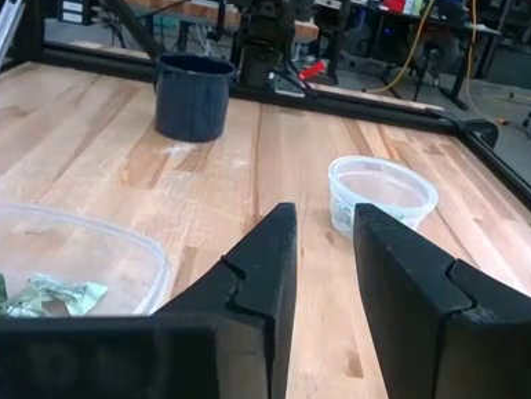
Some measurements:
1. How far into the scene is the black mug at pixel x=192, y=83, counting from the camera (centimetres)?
The depth is 51.6 cm.
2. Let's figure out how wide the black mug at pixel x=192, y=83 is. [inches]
I'd say 3.3 in.
